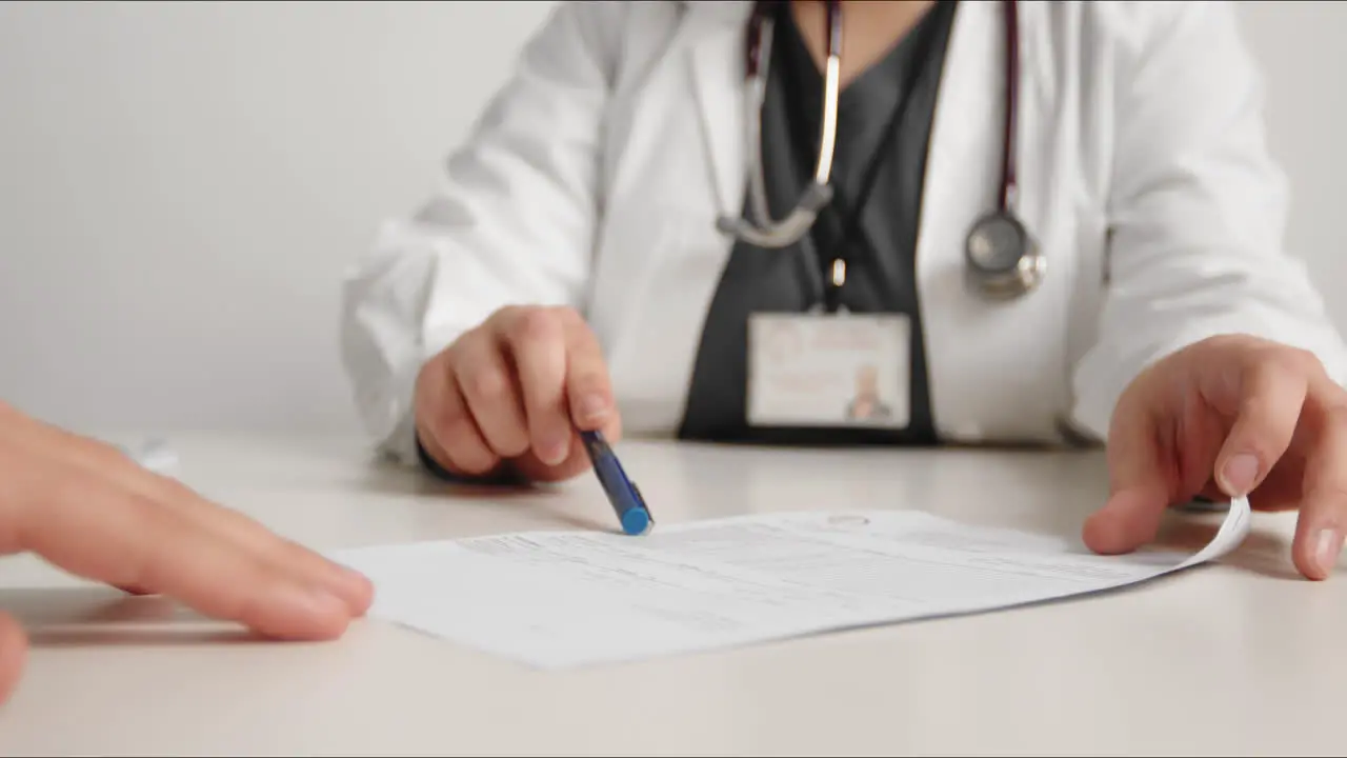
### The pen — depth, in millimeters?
I'd say 756 mm.

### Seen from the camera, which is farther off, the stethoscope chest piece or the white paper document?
That would be the stethoscope chest piece.

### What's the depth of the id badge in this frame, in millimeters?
Depth: 1076 mm.

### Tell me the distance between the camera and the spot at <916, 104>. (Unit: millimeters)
Roughly 1122 mm.

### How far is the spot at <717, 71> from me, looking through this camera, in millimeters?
Roughly 1162 mm.

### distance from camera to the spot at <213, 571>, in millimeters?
I'd estimate 574 mm.

